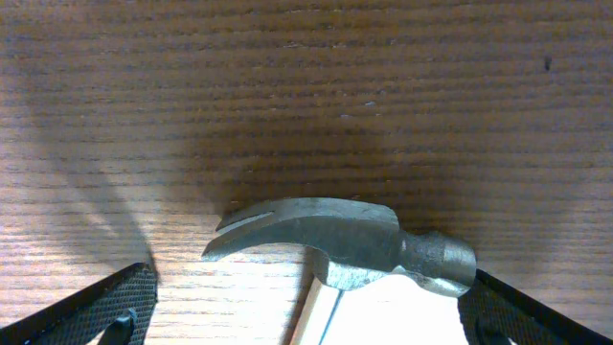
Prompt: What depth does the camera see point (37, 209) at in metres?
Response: 0.09 m.

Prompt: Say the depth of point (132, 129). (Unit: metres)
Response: 0.08 m.

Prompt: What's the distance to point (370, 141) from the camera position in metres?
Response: 0.08 m.

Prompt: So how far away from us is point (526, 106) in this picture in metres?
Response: 0.08 m.

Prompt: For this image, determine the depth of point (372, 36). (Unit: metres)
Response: 0.07 m.

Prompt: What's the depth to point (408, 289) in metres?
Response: 0.10 m.

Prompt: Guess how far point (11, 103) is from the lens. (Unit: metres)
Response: 0.08 m.

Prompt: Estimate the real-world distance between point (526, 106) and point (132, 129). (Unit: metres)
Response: 0.10 m.

